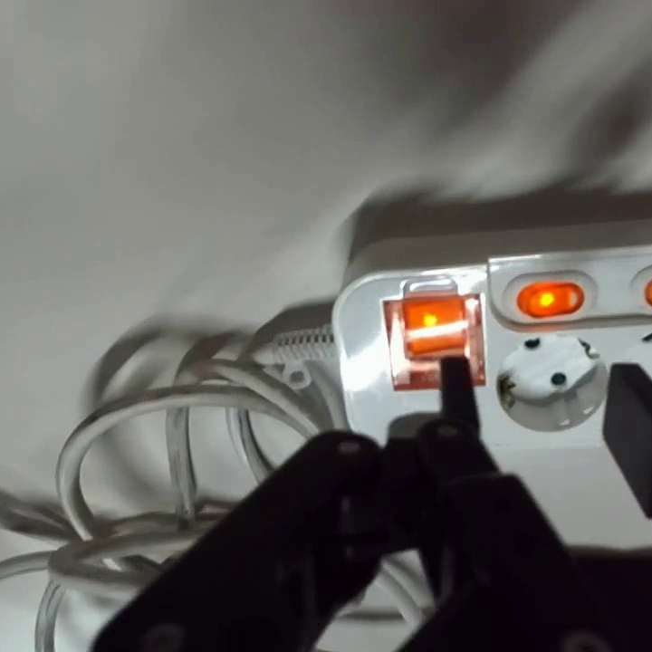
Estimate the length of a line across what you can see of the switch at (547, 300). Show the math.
Actual size ≈ 2.3 cm
Endpoints: (516, 300), (584, 300)
Size in pixels = 584 - 516 = 68 px
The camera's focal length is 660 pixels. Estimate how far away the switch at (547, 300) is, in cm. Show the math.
Distance from the camera = focal length × actual size / size in pixels = 660 × 2.3 / 68 = 22.3 cm
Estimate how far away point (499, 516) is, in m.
0.094
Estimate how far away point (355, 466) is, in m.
0.114
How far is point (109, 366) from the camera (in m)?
0.284
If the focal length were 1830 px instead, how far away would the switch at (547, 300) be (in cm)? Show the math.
Distance from the camera = focal length × actual size / size in pixels = 1830 × 2.3 / 68 = 61.9 cm
